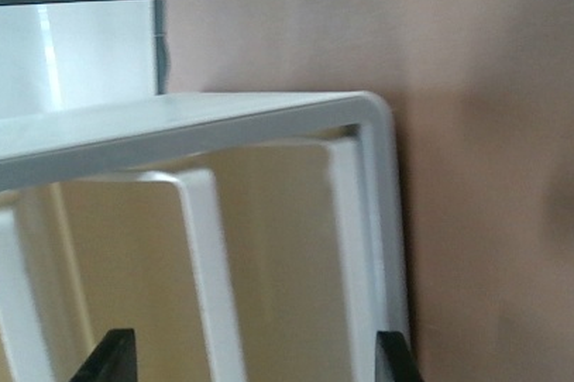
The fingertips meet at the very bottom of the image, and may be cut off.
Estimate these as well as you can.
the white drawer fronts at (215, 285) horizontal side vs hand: left
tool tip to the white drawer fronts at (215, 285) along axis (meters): 0.044
